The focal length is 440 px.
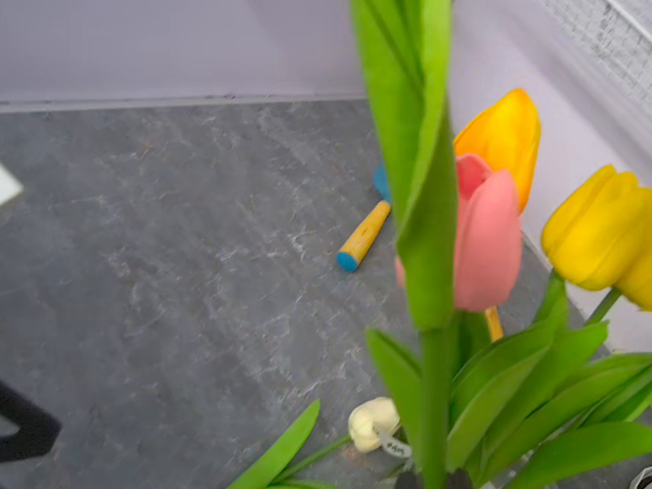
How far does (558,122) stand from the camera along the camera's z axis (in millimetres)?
535

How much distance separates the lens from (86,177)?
0.484m

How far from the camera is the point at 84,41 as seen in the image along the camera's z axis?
21.26 inches

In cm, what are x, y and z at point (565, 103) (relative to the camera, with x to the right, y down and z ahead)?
(31.2, -17.3, 52.2)

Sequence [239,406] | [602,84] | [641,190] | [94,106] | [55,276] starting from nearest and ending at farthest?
[641,190] < [239,406] < [55,276] < [602,84] < [94,106]

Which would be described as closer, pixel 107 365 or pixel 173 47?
pixel 107 365

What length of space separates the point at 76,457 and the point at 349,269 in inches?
10.30

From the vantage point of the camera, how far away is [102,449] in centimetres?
34.8

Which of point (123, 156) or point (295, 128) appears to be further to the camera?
point (295, 128)

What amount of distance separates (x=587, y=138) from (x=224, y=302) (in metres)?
0.458

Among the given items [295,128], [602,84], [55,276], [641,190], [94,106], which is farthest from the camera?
[295,128]

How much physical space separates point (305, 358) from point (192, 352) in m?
0.092

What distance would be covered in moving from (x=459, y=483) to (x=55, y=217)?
0.451m

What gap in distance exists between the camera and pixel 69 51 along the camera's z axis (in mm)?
543

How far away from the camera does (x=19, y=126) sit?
50.1 centimetres

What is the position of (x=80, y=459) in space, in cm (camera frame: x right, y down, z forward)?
(-15.8, 13.6, 34.2)

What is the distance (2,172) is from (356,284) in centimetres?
33.4

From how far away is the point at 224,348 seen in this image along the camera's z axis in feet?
1.342

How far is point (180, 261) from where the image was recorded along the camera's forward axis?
0.453m

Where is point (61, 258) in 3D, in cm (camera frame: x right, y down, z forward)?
(-21.1, 1.1, 42.9)

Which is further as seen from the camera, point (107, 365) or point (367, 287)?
point (367, 287)

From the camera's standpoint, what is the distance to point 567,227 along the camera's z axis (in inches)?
5.94

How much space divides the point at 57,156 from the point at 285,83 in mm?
300
